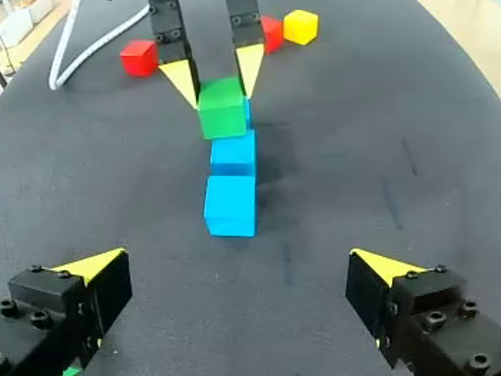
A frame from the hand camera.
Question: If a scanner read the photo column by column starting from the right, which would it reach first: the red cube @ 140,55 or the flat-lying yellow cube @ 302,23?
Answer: the flat-lying yellow cube

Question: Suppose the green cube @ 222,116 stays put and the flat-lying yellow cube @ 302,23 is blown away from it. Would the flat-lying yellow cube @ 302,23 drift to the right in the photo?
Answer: yes

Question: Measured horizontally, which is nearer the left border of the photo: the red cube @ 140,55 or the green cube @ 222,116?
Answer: the red cube

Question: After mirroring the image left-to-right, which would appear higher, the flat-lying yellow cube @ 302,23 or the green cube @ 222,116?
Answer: the flat-lying yellow cube

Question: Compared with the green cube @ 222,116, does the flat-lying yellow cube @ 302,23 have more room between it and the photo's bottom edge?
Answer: yes

